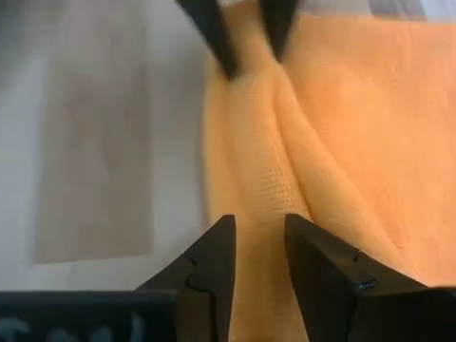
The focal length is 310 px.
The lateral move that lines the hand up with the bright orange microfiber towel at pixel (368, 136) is 6 centimeters to the right.
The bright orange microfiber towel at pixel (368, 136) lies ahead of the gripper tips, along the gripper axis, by 5 centimeters.
